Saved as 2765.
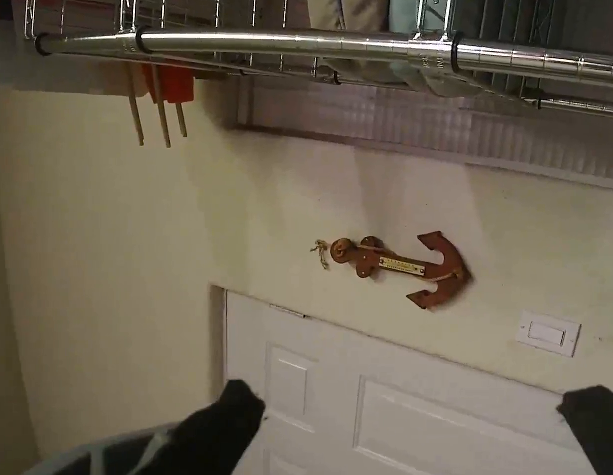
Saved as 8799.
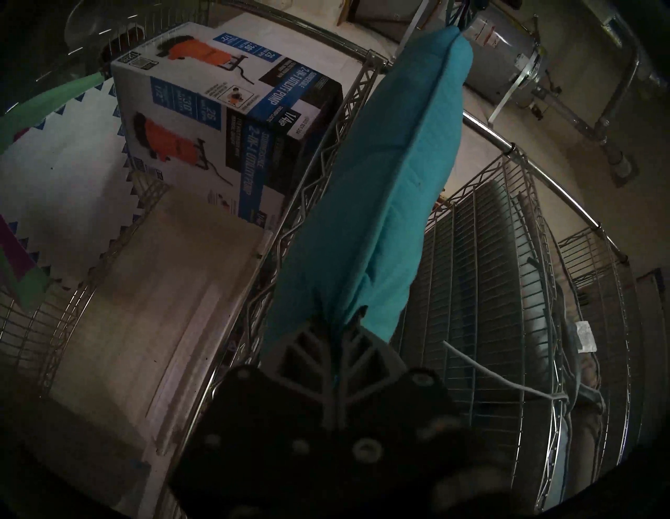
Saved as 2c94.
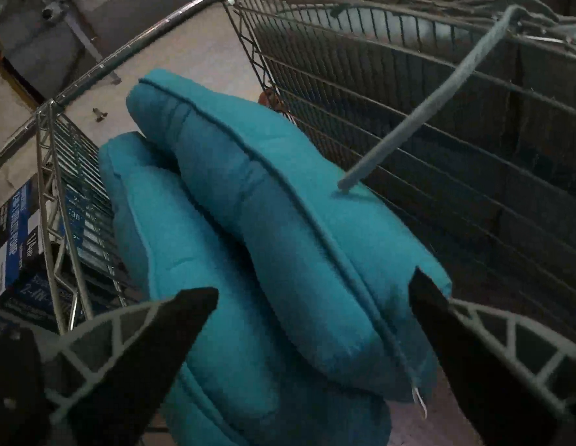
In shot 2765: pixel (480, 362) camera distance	93 cm.
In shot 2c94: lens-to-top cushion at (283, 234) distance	17 cm.
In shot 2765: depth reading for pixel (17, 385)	211 cm.
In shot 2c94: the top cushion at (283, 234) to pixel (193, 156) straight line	15 cm.
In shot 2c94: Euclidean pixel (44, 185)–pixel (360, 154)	47 cm.
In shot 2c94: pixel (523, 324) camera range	7 cm.
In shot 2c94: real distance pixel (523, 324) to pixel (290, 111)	69 cm.
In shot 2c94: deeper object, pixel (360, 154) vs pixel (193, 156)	Pixel (360, 154).
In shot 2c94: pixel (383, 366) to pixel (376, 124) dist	39 cm.
